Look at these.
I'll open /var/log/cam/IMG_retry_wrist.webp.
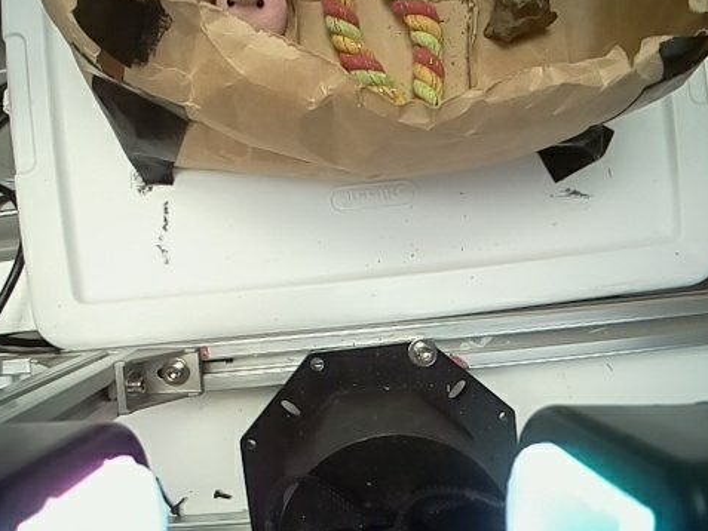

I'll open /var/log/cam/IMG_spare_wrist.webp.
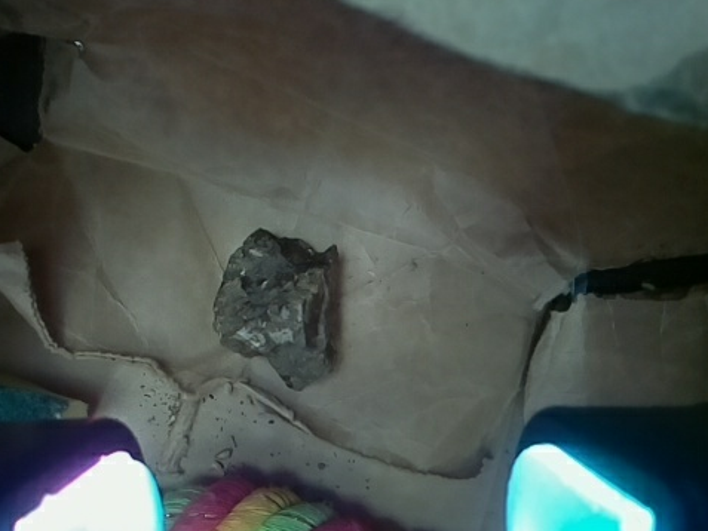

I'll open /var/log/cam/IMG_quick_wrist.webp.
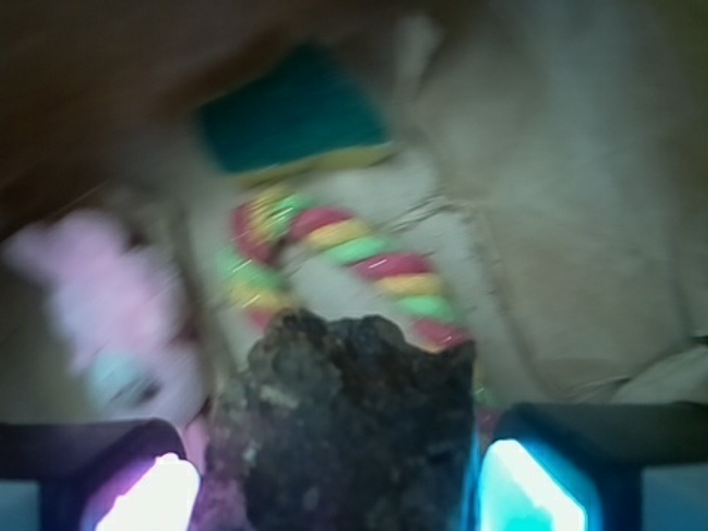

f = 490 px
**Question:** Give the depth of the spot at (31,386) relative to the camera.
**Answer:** The depth is 17.9 cm.

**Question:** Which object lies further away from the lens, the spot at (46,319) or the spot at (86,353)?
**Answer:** The spot at (46,319) lies farther out.

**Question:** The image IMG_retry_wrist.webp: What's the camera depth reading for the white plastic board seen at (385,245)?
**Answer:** Its depth is about 28.8 cm.

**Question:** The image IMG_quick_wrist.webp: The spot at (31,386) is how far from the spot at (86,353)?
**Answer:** About 4.5 cm apart.

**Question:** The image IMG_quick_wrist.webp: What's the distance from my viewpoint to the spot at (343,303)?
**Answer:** It's roughly 18.3 cm from the lens.

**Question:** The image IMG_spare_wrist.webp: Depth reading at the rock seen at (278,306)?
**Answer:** 10.8 cm, roughly.

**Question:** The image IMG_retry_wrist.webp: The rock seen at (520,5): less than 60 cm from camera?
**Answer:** yes

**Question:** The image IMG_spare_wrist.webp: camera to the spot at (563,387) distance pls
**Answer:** Approximately 12.8 cm.

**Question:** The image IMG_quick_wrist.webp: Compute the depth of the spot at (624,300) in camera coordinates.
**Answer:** 17.6 cm.

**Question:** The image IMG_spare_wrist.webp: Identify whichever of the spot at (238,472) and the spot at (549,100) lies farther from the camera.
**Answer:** That would be the spot at (238,472).

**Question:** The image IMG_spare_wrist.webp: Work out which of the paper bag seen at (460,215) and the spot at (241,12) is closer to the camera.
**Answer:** The spot at (241,12) is nearer.

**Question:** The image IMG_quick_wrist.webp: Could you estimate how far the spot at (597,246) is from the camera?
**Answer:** It's about 17.9 cm away.

